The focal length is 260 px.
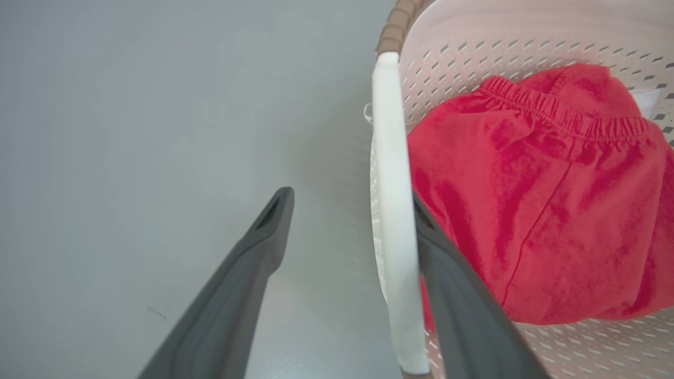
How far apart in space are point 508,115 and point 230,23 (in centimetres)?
26.4

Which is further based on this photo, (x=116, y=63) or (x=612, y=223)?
(x=116, y=63)

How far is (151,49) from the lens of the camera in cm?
24.7

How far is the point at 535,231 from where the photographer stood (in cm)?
16.4

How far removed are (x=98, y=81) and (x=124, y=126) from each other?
0.056 metres

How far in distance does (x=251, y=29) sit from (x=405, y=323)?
0.941 feet

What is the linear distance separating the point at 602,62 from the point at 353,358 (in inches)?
11.34

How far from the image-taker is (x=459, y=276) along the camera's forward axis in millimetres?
65

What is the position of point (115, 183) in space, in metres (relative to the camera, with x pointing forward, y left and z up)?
(0.225, 0.199, -0.002)

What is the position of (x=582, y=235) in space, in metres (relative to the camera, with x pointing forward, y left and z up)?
(0.156, -0.155, -0.034)

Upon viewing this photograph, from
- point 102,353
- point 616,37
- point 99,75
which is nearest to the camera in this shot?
point 616,37

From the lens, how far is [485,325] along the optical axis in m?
0.056

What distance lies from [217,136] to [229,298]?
20.6 centimetres

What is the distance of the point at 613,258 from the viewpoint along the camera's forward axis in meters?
0.150

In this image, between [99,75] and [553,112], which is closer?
[553,112]

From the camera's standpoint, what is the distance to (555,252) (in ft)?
0.526

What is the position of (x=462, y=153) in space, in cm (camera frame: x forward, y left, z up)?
(17.3, -8.5, 1.9)

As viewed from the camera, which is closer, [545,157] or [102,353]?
[545,157]

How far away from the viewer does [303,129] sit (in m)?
0.242

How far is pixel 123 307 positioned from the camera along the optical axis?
20.9 cm

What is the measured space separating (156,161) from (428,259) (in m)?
0.249

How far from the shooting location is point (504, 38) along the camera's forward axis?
0.150m

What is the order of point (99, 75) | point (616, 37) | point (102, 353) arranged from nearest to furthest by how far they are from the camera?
point (616, 37)
point (102, 353)
point (99, 75)
